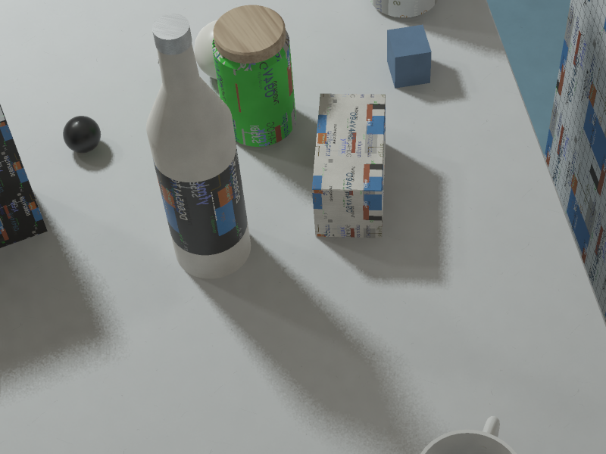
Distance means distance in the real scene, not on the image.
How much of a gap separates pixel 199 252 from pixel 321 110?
19.3 centimetres

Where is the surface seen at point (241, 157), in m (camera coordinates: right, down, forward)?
(-0.065, -0.074, 1.263)

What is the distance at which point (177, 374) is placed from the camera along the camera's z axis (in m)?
1.11

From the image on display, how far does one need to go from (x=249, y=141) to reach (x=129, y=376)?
11.55 inches

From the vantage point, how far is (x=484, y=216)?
3.931 ft

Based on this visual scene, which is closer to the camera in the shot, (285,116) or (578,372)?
(578,372)

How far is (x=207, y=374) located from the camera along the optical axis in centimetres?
110.4

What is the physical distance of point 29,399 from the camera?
1.10 meters

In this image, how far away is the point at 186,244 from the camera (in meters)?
1.13

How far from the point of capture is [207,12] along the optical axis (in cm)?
140.1

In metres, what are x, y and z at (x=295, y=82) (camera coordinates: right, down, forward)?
(-0.009, -0.160, 1.324)

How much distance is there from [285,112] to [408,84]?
0.508 ft

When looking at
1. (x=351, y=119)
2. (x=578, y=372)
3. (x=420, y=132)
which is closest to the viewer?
(x=578, y=372)

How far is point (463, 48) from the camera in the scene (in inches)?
52.84

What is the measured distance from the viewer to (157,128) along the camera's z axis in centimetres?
102.0

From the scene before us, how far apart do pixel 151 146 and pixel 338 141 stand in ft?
0.69

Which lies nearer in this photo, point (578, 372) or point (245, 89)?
point (578, 372)

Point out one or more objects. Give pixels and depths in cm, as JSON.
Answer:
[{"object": "bottle", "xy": [196, 160], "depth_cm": 102.7}, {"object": "jar", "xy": [255, 73], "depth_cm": 117.5}]
